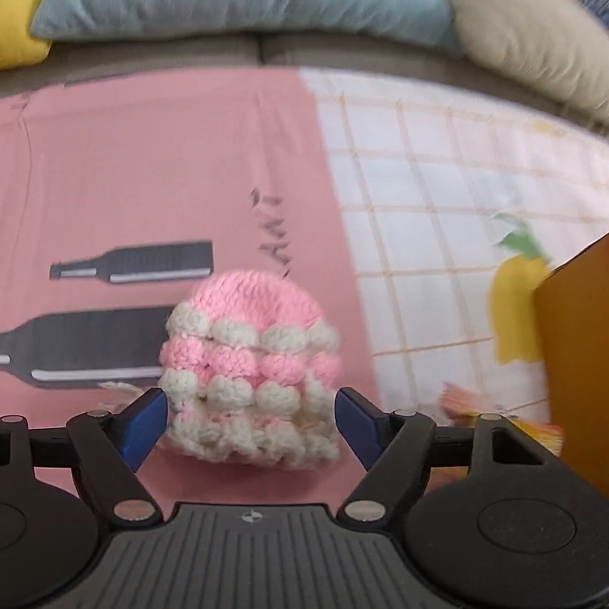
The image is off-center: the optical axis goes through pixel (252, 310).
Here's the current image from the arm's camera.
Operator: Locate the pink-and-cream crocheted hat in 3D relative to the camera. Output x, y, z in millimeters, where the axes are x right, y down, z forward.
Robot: (0, 25, 170)
